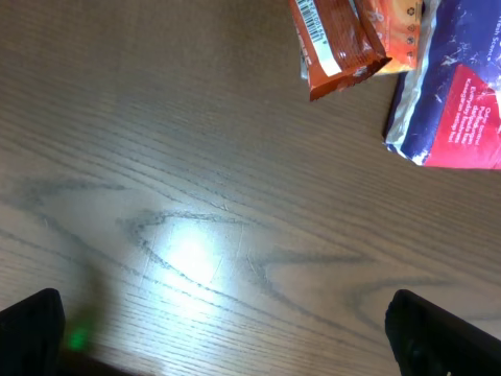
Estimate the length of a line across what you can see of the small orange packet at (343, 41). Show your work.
True size ≈ 4.3 cm
Edge pixels: (302, 50), (376, 34)
Apparent size = √((376 − 302)² + (50 − 34)²) = 76 px
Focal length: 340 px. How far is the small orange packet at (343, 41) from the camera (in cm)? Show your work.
Distance = focal length × true size ÷ apparent size = 340 × 4.3 ÷ 76 = 19.2 cm
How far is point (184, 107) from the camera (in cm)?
25.8
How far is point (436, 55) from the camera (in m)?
0.20
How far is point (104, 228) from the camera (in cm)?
28.8
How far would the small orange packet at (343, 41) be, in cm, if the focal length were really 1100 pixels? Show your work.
Distance = focal length × true size ÷ apparent size = 1100 × 4.3 ÷ 76 = 62.2 cm
